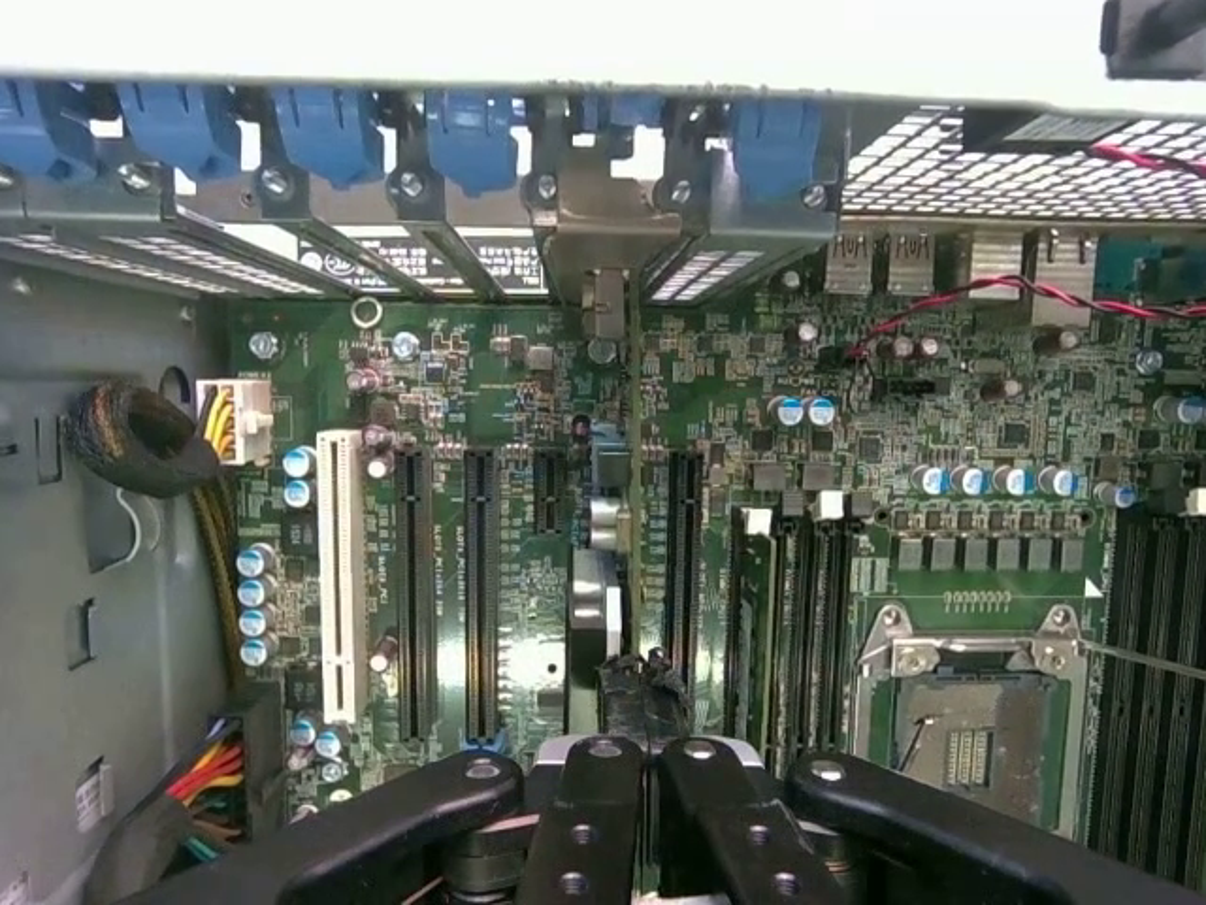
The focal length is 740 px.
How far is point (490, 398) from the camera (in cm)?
22.2
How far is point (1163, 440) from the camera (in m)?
0.232
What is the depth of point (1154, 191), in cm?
16.0
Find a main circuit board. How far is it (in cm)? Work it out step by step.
Pixel: (843, 602)
Endpoints: (239, 535), (1111, 566)
Size in pixels = √((1111 − 239)² + (566 − 535)²) = 873 px
Real size ≈ 27.3 cm
Distance = focal length × real size ÷ size in pixels = 740 × 27.3 ÷ 873 = 23.1 cm
